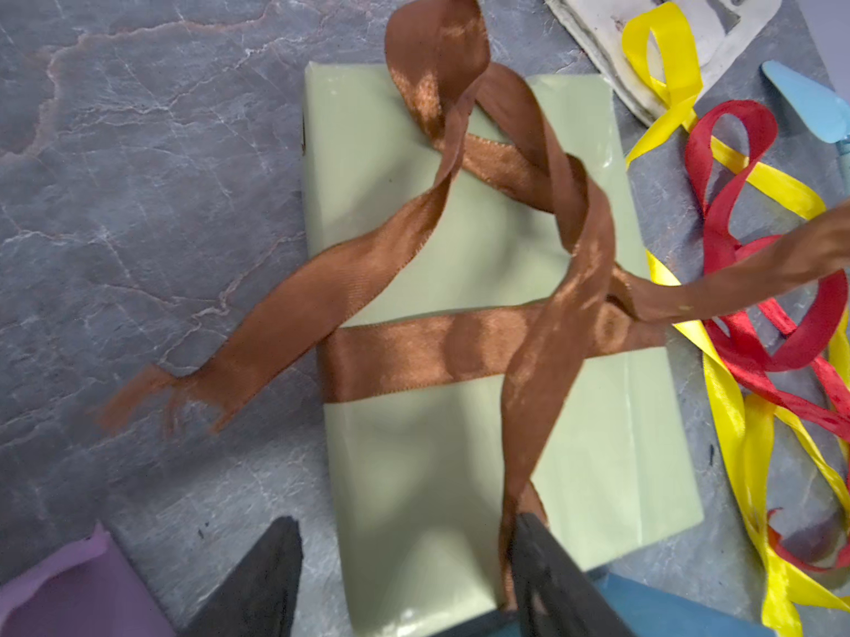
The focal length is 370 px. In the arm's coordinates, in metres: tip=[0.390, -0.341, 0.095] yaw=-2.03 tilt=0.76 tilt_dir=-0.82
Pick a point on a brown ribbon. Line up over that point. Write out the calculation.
Brown ribbon: at (446, 77)
Going straight down, the gripper lands at: (390, 531)
Gap right in the picture ≈ 0.016 m
Gap up in the picture ≈ 0.134 m
Picture right, in the arm's axes = (cos(yaw), sin(yaw)) = (cos(-2.03), sin(-2.03)) = (-0.443, -0.896)
Picture up, in the arm's axes = (-sin(yaw), cos(yaw)) = (0.896, -0.443)
Move = gap right × picture right + gap up × picture up = 0.016 × (-0.443, -0.896) + 0.134 × (0.896, -0.443) = (0.113, -0.074) m
Target = tip + move = (0.390, -0.341) + (0.113, -0.074) = (0.503, -0.415) m
Length of the move = √(0.113² + (-0.074)²) = 0.135 m
Lined up already (within 0.02 m)? 0.135 ≥ 0.02, so no
